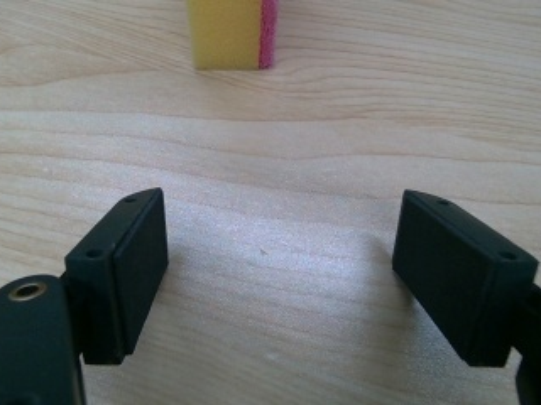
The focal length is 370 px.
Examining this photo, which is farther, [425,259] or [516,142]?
[516,142]

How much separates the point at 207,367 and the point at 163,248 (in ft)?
0.107

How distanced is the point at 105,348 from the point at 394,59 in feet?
0.472

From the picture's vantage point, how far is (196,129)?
12.8 cm

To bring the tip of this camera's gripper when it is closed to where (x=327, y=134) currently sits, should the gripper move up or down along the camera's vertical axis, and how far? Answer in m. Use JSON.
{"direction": "up", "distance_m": 0.030}

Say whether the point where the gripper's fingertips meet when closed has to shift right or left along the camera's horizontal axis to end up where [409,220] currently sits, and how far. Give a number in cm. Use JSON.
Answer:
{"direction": "right", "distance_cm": 3.0}

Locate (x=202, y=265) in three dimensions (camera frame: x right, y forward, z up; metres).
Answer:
(-0.020, 0.105, -0.018)

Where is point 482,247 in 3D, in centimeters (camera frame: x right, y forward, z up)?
(3.8, 6.8, -0.8)

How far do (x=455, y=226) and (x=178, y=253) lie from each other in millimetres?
72

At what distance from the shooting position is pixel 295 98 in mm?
137

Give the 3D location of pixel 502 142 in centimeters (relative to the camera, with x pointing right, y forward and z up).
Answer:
(8.1, 13.3, 2.1)

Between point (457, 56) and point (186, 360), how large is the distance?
15.2cm

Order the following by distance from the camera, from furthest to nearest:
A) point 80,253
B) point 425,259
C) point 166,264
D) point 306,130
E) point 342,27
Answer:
point 342,27, point 306,130, point 166,264, point 425,259, point 80,253

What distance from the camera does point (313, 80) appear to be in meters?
0.143

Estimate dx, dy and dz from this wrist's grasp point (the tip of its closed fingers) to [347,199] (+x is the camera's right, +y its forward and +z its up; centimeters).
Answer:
(2.1, 0.5, 0.7)

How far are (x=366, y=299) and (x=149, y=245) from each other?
0.199 feet

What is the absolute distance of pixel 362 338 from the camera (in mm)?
98

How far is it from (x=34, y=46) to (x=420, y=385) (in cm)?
18.2

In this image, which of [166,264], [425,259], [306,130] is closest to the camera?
[425,259]

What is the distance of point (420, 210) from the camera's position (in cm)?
8.4

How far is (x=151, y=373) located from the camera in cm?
9.1

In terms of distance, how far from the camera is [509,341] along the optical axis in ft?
0.227

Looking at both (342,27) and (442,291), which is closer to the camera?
(442,291)

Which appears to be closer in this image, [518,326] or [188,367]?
[518,326]

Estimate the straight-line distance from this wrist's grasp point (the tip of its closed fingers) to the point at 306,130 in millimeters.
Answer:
38

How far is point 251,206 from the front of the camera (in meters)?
0.115

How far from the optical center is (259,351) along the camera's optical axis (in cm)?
9.5
